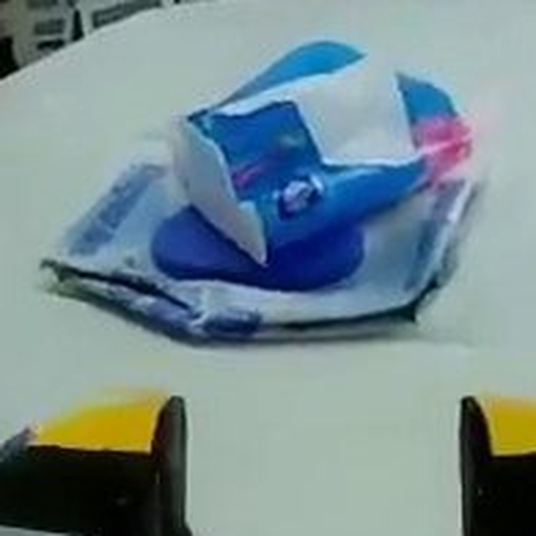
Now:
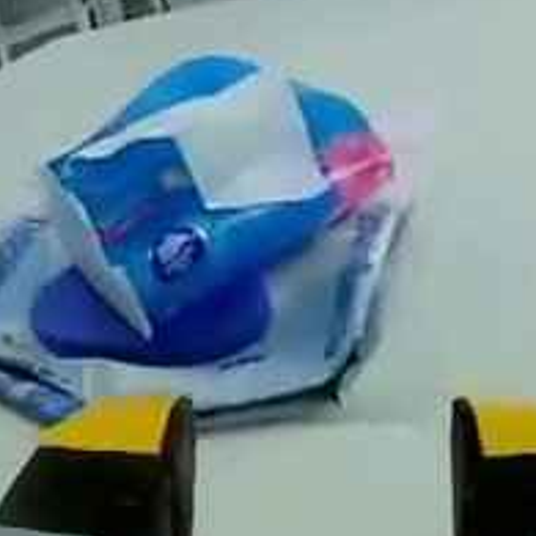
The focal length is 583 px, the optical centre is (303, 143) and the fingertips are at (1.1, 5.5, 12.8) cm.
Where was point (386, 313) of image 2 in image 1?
[460, 260]
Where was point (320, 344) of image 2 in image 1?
[402, 278]
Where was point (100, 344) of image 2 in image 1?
[218, 269]
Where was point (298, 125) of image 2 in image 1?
[398, 104]
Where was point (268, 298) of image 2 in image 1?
[362, 242]
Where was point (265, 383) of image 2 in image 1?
[355, 305]
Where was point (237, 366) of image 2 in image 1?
[333, 292]
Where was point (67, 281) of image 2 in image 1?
[186, 218]
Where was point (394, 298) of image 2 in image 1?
[467, 248]
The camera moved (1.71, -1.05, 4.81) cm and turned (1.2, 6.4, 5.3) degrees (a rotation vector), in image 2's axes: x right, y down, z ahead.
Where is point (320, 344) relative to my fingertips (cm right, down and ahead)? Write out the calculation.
In image 1: (402, 278)
Lens distortion: too large to triangulate
Estimated depth ≈ 20.3 cm
Right of the camera ≈ 0.6 cm
Down from the camera ≈ 7.3 cm
From the fingertips = (right, down, depth) - fingertips = (0.6, 7.3, 20.3) - (1.1, 5.5, 12.8) = (-0.5, 1.8, 7.5) cm
Would the fingertips close on that exact spot? no
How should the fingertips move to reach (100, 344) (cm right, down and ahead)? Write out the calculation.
In image 1: (218, 269)
Lens distortion: too large to triangulate
Estimated depth ≈ 21.4 cm
Right of the camera ≈ -8.2 cm
Down from the camera ≈ 8.1 cm
From the fingertips = (right, down, depth) - fingertips = (-8.2, 8.1, 21.4) - (1.1, 5.5, 12.8) = (-9.3, 2.6, 8.6) cm
Would the fingertips close on that exact spot? no
